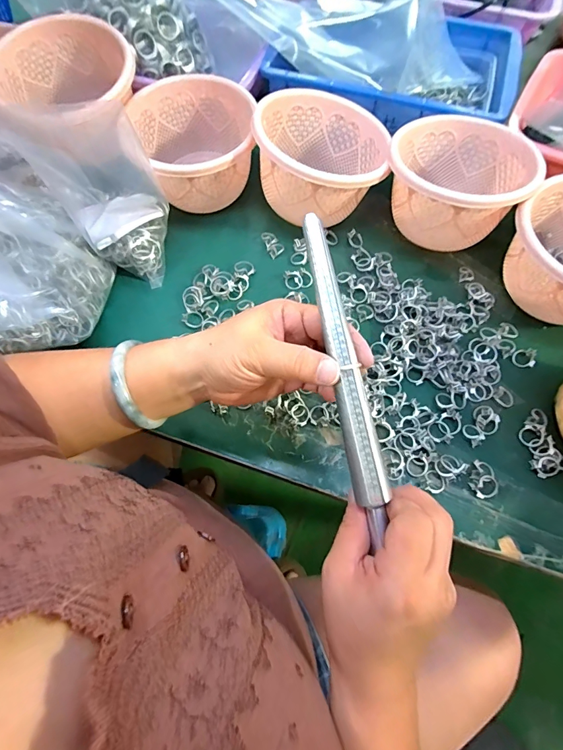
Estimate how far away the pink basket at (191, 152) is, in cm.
44.1
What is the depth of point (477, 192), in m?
0.376
